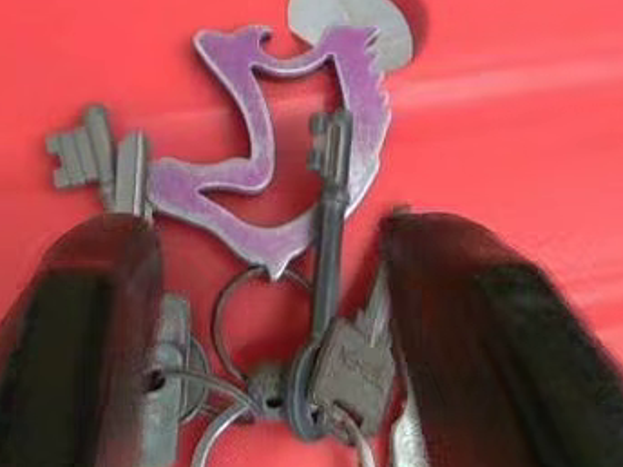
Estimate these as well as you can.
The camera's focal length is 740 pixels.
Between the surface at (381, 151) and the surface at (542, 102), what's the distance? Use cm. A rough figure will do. about 4 centimeters
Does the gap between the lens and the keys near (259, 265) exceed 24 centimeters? nope
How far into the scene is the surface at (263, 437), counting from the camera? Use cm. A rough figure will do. about 12 centimeters
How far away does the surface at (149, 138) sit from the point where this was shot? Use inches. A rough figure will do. about 5 inches
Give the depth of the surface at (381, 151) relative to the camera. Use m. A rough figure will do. about 0.14 meters
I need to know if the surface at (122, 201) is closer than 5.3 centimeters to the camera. nope
